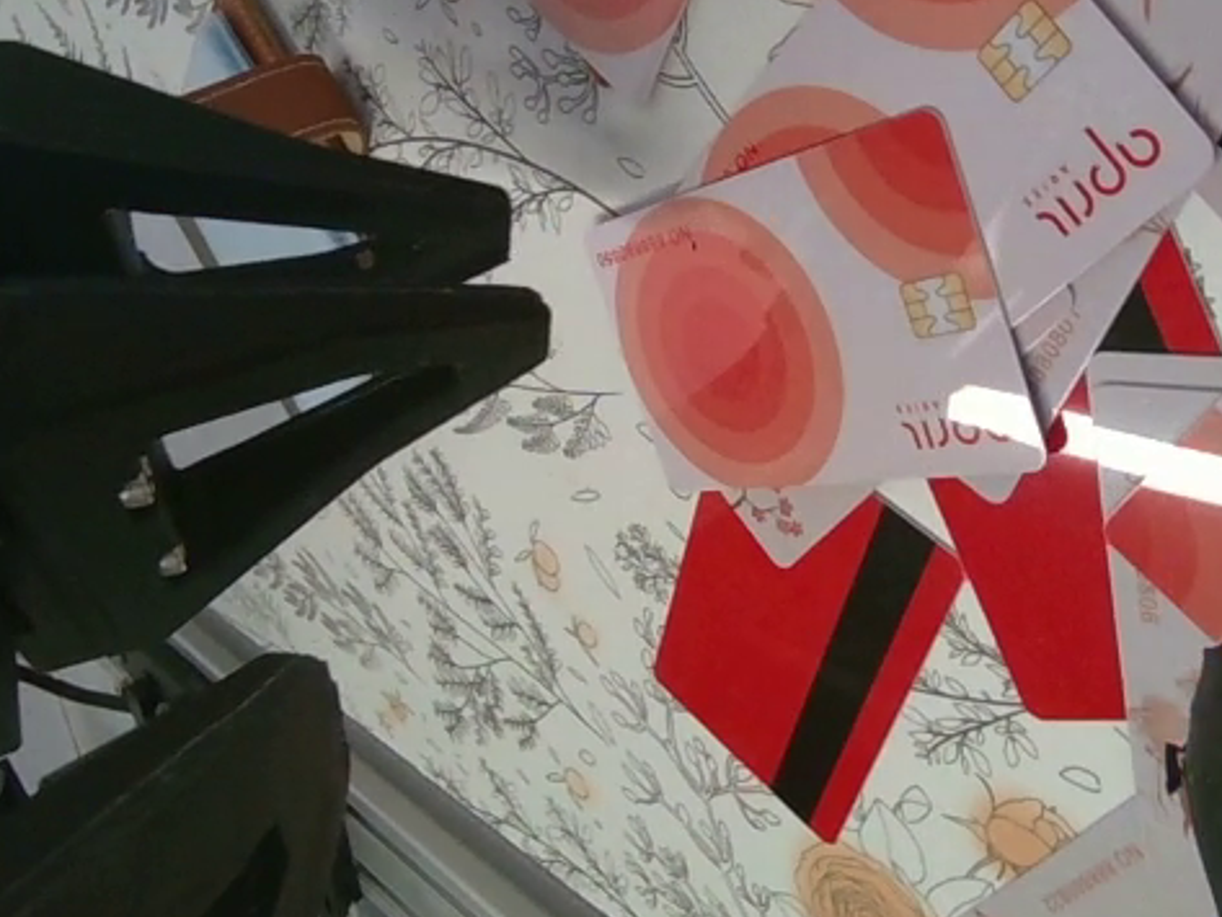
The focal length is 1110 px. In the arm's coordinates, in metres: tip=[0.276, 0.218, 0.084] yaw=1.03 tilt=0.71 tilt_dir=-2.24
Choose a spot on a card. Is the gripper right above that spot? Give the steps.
Card: pixel (799, 641)
Where the gripper would land: (1149, 414)
Gap right in the image: about -0.063 m
Gap up in the image: about -0.067 m
Image right, in the arm's axes = (cos(yaw), sin(yaw)) = (cos(1.03), sin(1.03)) = (0.515, 0.857)
Image up, in the arm's axes = (-sin(yaw), cos(yaw)) = (-0.857, 0.515)
Move = gap right * image right + gap up * image up = -0.063 * (0.515, 0.857) + (-0.067) * (-0.857, 0.515) = (0.025, -0.088) m
Target = tip + move = (0.276, 0.218) + (0.025, -0.088) = (0.301, 0.130) m
Length of the move = sqrt(0.025^2 + (-0.088)^2) = 0.091 m
Lined up (within 0.02 m)? 0.091 >= 0.02, so no
